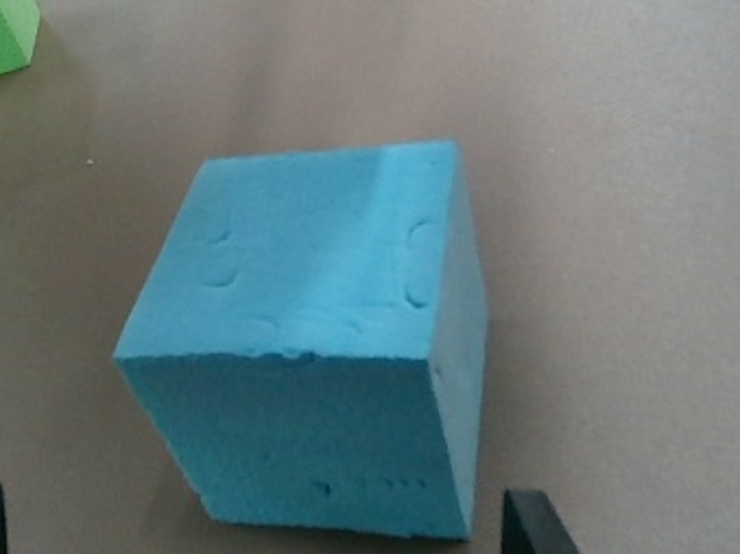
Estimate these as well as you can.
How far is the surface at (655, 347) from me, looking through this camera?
Looks like 206 millimeters.
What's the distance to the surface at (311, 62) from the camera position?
335 millimeters, roughly.
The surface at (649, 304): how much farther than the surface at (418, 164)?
It's 39 millimeters deeper.
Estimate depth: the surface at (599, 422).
194 millimeters or so.
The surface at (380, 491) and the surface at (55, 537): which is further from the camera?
The surface at (55, 537) is further away.
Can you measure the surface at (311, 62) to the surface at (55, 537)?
About 207 millimeters apart.
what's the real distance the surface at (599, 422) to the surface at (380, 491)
Around 55 millimeters.
